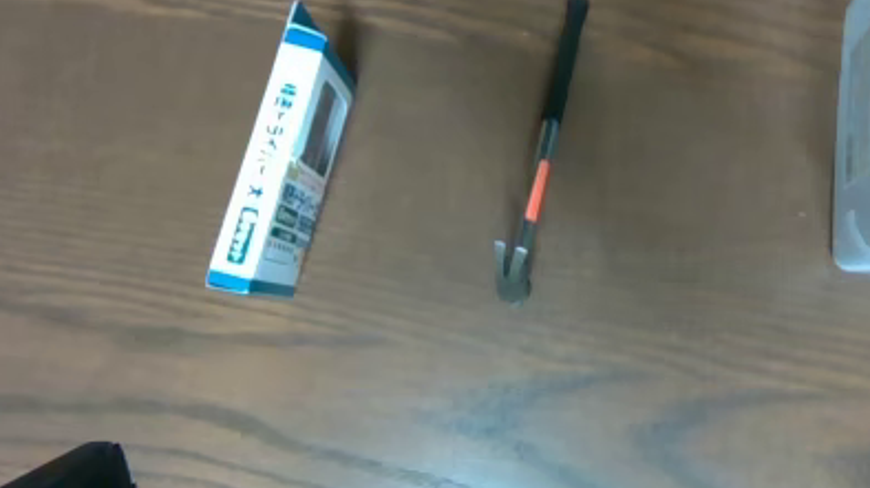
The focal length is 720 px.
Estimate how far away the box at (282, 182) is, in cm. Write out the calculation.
Real size ≈ 12.9 cm
Edges: (248, 292), (326, 41)
Apparent size = √((326 − 248)² + (292 − 41)²) = 263 px
Depth = focal length × real size ÷ apparent size = 720 × 12.9 ÷ 263 = 35.3 cm
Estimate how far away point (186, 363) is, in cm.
40.9
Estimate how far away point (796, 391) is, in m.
0.394
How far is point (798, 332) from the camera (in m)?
0.399
